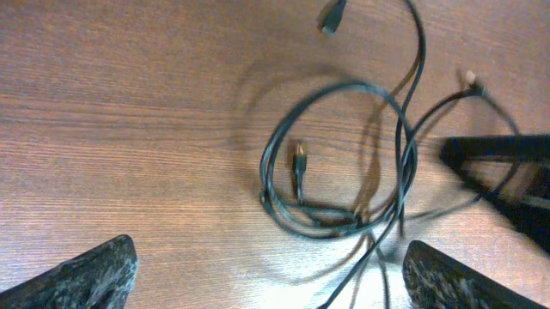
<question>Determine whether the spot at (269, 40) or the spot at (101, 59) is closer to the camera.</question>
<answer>The spot at (101, 59)</answer>
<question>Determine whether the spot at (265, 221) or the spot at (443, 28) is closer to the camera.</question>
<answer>The spot at (265, 221)</answer>
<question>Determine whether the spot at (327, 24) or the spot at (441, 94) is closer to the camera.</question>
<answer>The spot at (327, 24)</answer>
